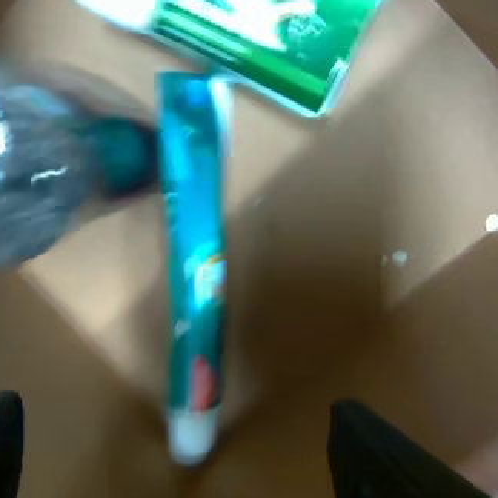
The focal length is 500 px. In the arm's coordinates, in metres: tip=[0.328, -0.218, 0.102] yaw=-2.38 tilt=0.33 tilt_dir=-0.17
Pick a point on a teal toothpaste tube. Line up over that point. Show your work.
Teal toothpaste tube: pixel (194, 252)
Spot straight below the gripper: (225, 289)
Error right in the image ≈ -0.011 m
Error up in the image ≈ 0.015 m
Image right, in the arm's axes = (cos(yaw), sin(yaw)) = (cos(-2.38), sin(-2.38)) = (-0.724, -0.690)
Image up, in the arm's axes = (-sin(yaw), cos(yaw)) = (0.690, -0.724)
Move = error right · image right + error up · image up = -0.011 · (-0.724, -0.690) + 0.015 · (0.690, -0.724) = (0.018, -0.003) m
Target = tip + move = (0.328, -0.218) + (0.018, -0.003) = (0.346, -0.221) m
Length of the move = √(0.018² + (-0.003)²) = 0.018 m
Lined up already (within 0.02 m)? 0.018 < 0.02, so yes
